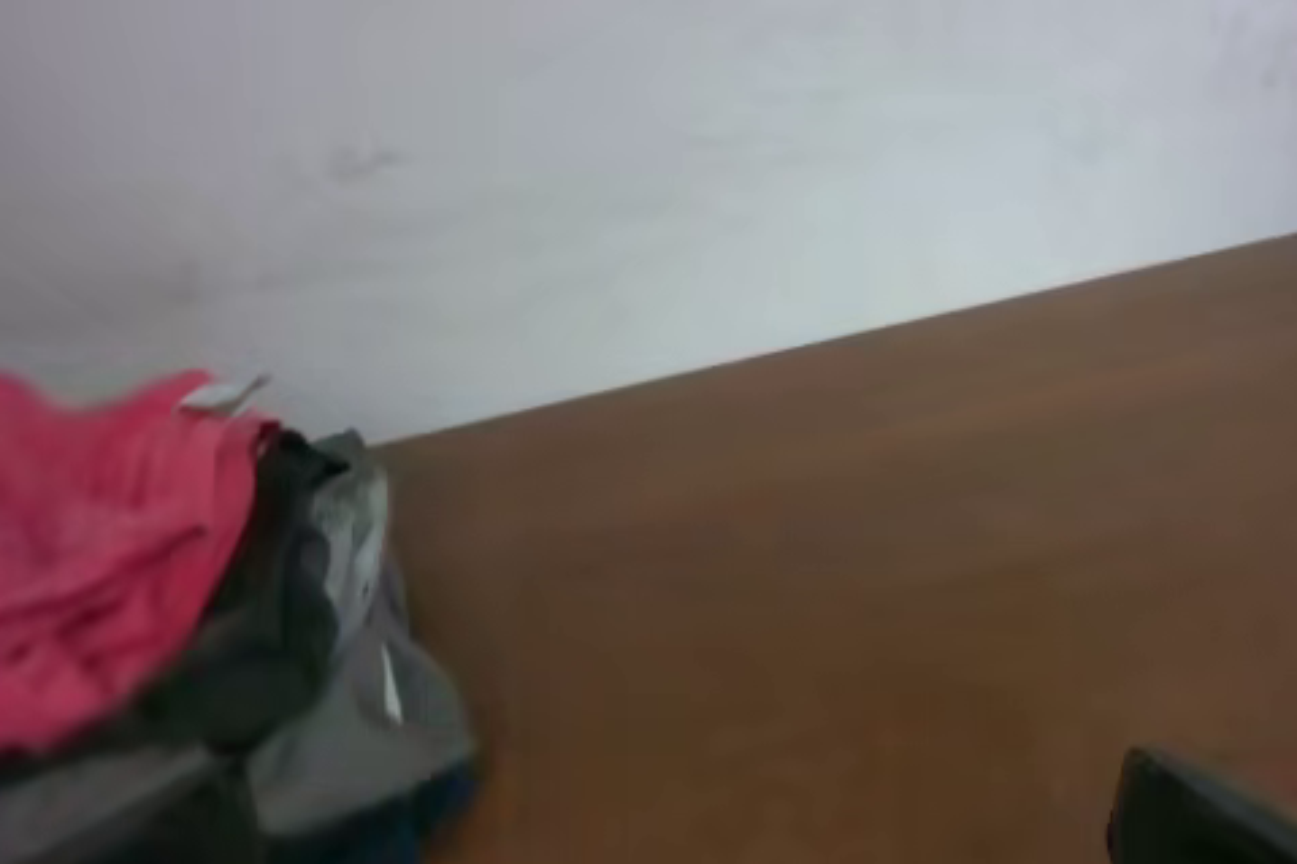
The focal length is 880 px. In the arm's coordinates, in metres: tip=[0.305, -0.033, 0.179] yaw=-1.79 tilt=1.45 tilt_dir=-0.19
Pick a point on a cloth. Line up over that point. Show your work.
Cloth: at (31, 518)
Spot straight below the gripper: below the image
Offset right in the image ≈ -0.265 m
Offset up in the image ≈ 0.205 m
Image right, in the arm's axes = (cos(yaw), sin(yaw)) = (cos(-1.79), sin(-1.79)) = (-0.217, -0.976)
Image up, in the arm's axes = (-sin(yaw), cos(yaw)) = (0.976, -0.217)
Move = offset right · image right + offset up · image up = -0.265 · (-0.217, -0.976) + 0.205 · (0.976, -0.217) = (0.258, 0.214) m
New position = tip + move = (0.305, -0.033) + (0.258, 0.214) = (0.563, 0.181) m
Distance to move = √(0.258² + 0.214²) = 0.335 m
Lined up before moving (within 0.02 m)? 0.335 ≥ 0.02, so no
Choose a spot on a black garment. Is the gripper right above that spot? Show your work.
Black garment: at (242, 681)
Spot straight below the gripper: below the image
Offset right in the image ≈ -0.158 m
Offset up in the image ≈ 0.134 m
Image right, in the arm's axes = (cos(yaw), sin(yaw)) = (cos(-1.79), sin(-1.79)) = (-0.217, -0.976)
Image up, in the arm's axes = (-sin(yaw), cos(yaw)) = (0.976, -0.217)
Move = offset right · image right + offset up · image up = -0.158 · (-0.217, -0.976) + 0.134 · (0.976, -0.217) = (0.165, 0.125) m
New position = tip + move = (0.305, -0.033) + (0.165, 0.125) = (0.470, 0.092) m
Distance to move = √(0.165² + 0.125²) = 0.207 m
Lined up (within 0.02 m)? 0.207 ≥ 0.02, so no
